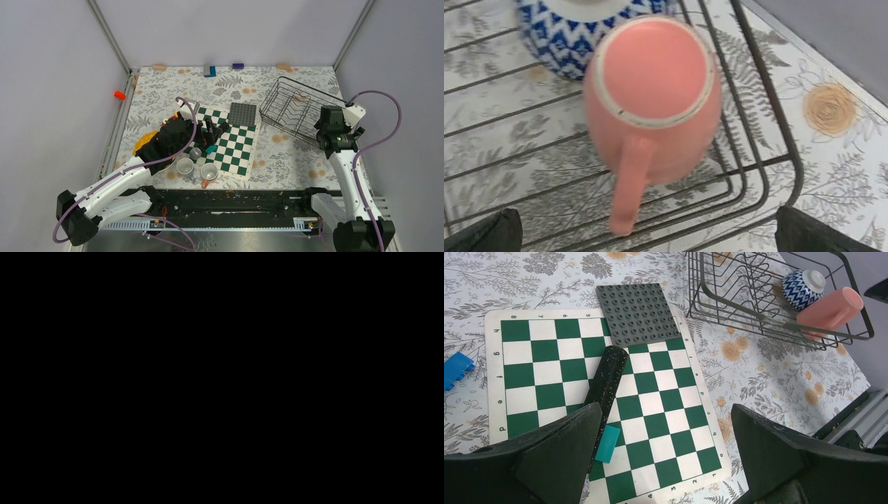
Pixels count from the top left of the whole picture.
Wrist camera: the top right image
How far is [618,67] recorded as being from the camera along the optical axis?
213mm

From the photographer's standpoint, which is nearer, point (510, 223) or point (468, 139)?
point (510, 223)

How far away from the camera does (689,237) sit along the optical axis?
321 millimetres

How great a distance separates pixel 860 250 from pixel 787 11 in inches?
11.96

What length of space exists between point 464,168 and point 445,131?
0.106ft

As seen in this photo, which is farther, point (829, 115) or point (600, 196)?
point (829, 115)

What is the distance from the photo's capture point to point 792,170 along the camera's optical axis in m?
0.34

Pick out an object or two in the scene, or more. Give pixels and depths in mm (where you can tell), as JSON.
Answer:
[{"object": "rack", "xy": [775, 108]}, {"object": "pink mug", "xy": [652, 96], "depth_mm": 210}]

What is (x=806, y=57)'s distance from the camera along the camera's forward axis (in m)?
0.36

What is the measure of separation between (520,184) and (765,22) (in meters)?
0.23

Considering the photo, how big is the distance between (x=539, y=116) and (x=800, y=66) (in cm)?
20.3

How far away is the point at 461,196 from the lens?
320 mm

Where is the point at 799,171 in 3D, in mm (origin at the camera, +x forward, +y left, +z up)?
(265, -78, -27)

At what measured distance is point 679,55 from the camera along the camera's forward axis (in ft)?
0.71

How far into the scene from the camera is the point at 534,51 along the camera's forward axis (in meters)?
0.31

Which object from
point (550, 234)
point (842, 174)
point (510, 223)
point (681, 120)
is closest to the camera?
point (510, 223)

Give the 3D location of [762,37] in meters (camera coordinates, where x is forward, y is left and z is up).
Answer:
(0.359, -0.074, 0.068)

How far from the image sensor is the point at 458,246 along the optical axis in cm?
10.3
